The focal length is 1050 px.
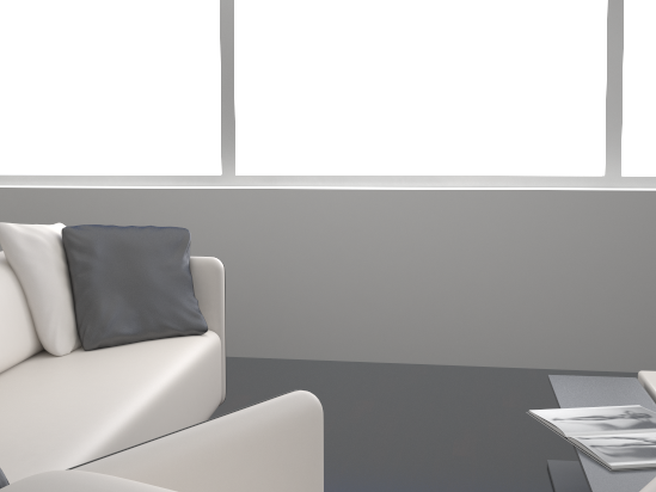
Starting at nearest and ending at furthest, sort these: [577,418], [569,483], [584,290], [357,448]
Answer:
1. [577,418]
2. [569,483]
3. [357,448]
4. [584,290]

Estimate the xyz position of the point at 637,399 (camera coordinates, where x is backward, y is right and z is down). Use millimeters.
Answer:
(-3364, 962, 477)

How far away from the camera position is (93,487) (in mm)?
1336

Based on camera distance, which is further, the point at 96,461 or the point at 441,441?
the point at 441,441

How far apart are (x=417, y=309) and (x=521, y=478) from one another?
5.76 ft

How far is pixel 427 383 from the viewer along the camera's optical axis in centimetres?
488

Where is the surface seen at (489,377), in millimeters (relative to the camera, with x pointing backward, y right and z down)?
(-5005, 751, 616)

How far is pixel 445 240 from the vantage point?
5.20m

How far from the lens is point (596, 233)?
16.7 feet

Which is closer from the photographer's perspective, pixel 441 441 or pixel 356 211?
pixel 441 441

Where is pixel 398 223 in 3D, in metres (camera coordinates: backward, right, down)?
(-5.23, 0.35, -0.11)

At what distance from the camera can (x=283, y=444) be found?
1931 millimetres

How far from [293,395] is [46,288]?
6.50 feet

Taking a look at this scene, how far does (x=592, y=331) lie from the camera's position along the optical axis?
5.14 meters

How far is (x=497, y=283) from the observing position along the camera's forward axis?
519 centimetres

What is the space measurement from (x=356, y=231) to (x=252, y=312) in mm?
684

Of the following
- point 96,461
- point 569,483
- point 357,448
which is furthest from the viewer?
point 357,448

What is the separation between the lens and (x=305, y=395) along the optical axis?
6.60 ft

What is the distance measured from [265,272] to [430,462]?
1.87m

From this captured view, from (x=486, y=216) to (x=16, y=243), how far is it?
2377 mm

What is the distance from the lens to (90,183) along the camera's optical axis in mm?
5667

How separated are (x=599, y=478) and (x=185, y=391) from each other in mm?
1491

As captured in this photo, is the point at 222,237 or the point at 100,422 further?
the point at 222,237
